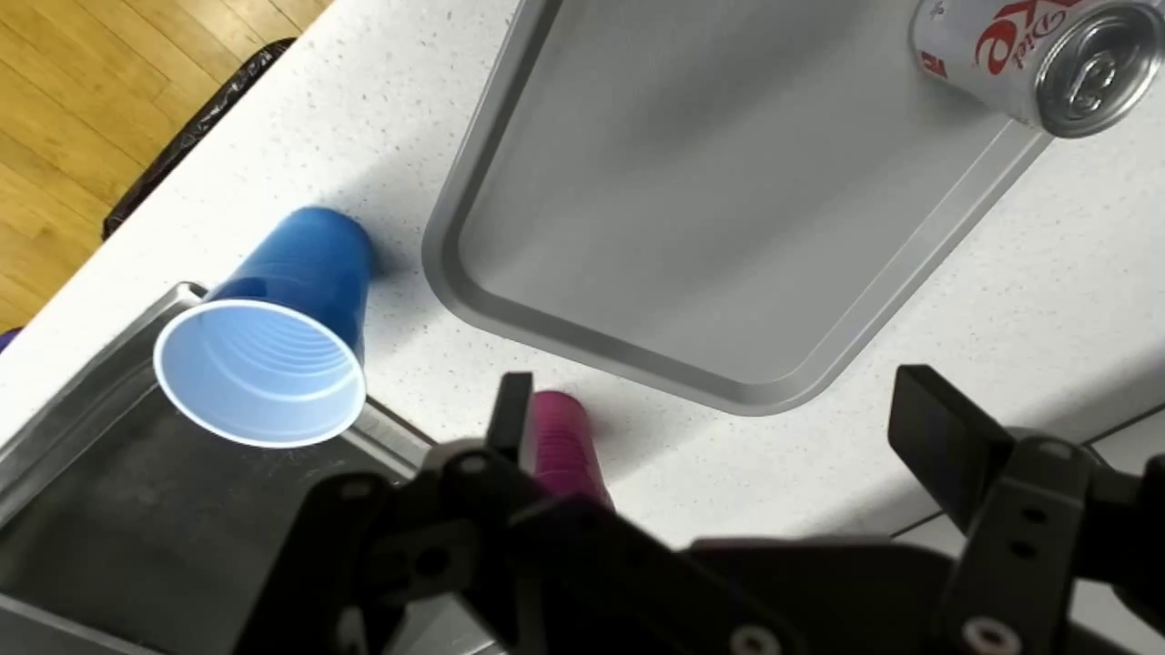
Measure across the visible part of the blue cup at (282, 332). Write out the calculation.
Actual span ≈ 8.8 cm
Edges: (231, 275), (357, 415)
Span in pixels = √((357 - 231)² + (415 - 275)²) = 188 px
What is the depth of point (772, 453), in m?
0.551
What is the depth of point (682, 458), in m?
0.546
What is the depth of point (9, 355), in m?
0.434
